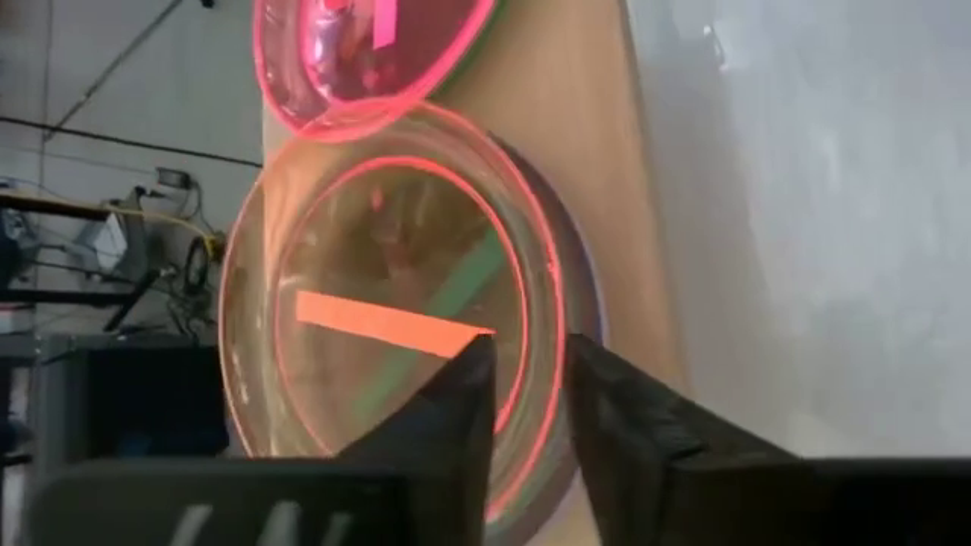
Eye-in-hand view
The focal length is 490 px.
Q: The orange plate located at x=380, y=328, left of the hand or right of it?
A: Left
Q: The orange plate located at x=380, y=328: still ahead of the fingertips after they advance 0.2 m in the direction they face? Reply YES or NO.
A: NO
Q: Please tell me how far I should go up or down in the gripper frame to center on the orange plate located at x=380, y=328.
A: 0.030 m down
